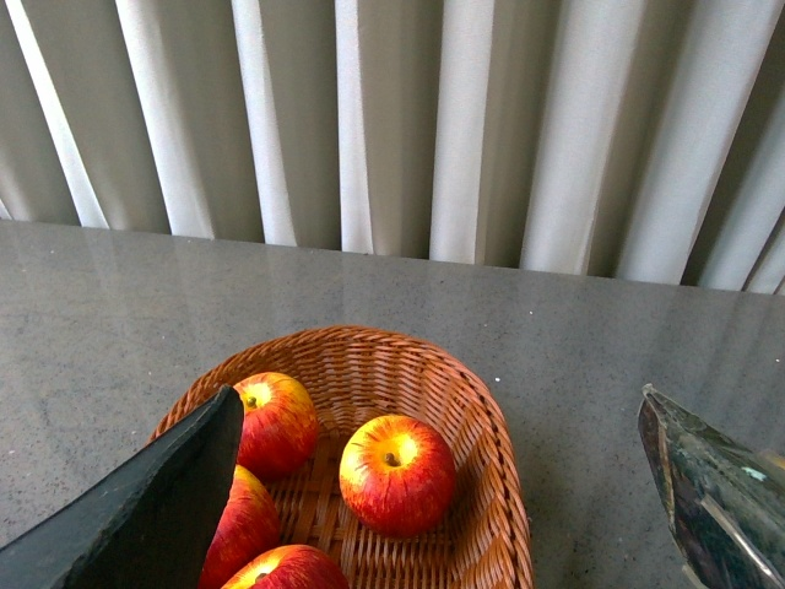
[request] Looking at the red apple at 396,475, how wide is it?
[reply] 69 mm
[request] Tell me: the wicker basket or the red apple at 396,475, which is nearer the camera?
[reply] The red apple
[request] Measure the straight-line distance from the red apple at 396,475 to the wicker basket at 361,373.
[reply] 146 mm
